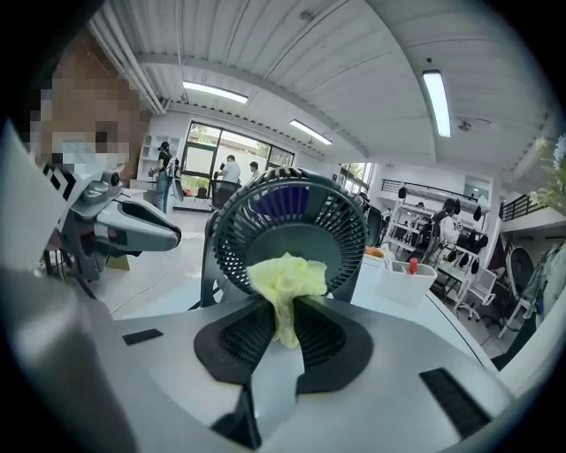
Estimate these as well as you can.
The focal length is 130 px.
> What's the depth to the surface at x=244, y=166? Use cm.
about 389.0 cm
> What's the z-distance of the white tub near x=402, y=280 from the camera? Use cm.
about 21.9 cm
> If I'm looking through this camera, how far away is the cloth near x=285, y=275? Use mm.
about 98 mm
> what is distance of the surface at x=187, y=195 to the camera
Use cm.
about 336.2 cm
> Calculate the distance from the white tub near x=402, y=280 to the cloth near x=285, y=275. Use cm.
about 28.7 cm
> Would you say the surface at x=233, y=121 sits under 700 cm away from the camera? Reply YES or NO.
YES
